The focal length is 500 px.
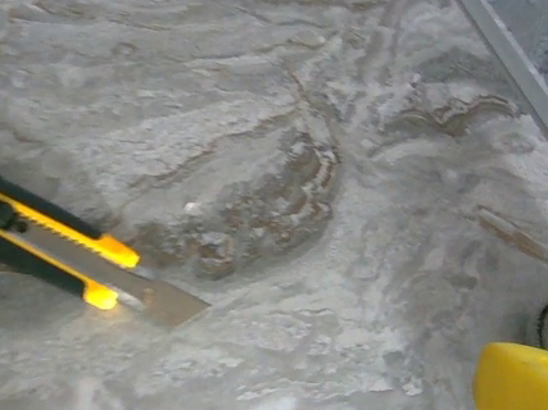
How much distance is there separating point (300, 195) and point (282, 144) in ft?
0.11

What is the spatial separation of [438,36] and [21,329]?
0.995 ft

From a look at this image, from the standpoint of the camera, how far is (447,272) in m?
0.26

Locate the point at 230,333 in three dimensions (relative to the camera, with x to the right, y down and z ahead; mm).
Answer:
(-20, 58, 229)

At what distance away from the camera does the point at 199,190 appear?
258 millimetres

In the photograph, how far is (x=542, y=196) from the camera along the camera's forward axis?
29.3cm

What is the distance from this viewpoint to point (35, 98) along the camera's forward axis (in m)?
0.27

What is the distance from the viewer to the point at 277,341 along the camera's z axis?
0.760 feet

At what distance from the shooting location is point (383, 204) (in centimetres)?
27.4

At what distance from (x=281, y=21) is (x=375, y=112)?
0.285ft

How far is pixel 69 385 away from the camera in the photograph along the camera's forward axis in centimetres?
20.7

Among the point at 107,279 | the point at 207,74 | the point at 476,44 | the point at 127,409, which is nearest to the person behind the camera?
the point at 127,409

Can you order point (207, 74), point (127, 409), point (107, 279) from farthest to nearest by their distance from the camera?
point (207, 74)
point (107, 279)
point (127, 409)

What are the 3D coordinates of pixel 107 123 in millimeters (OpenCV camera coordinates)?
(-92, -45, 266)

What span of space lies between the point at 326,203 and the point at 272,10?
0.14 m

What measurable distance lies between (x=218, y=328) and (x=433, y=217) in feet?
0.42

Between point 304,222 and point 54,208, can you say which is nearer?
point 54,208

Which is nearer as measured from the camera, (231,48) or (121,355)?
(121,355)

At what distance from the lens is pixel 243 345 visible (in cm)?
22.8

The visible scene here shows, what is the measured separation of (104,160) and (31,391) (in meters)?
0.12

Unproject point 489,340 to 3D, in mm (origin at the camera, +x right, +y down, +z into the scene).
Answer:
(101, 64, 250)

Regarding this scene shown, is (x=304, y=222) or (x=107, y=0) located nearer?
(x=304, y=222)

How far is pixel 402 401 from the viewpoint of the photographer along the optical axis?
230 mm
